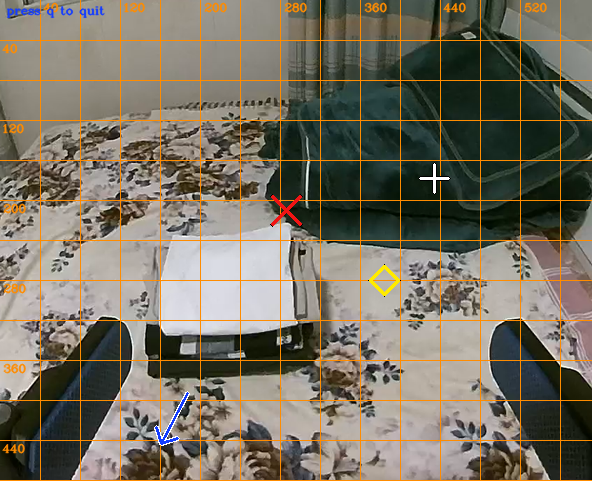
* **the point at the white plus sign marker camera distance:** 106.5 cm
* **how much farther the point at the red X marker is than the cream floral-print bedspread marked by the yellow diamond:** 16.3 cm
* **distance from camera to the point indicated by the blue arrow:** 76.4 cm
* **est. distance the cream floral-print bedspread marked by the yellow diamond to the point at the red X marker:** 35.3 cm
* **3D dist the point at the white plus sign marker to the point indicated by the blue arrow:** 89.5 cm
